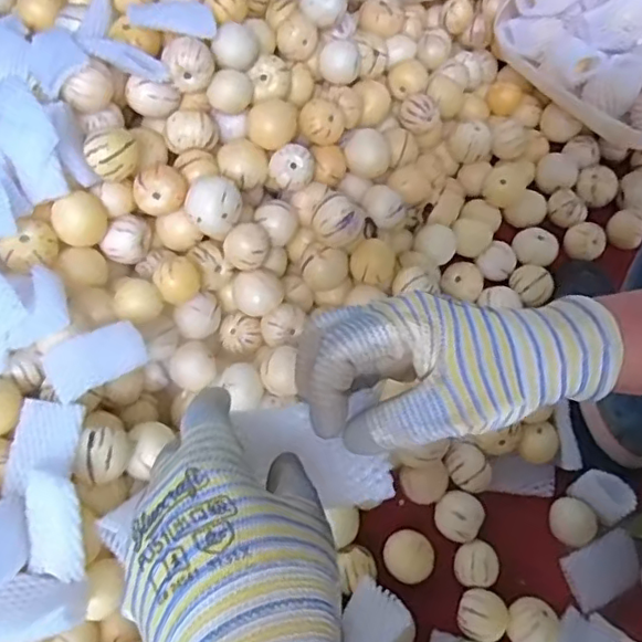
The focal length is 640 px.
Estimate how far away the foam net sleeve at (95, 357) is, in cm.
57.6
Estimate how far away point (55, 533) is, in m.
0.49
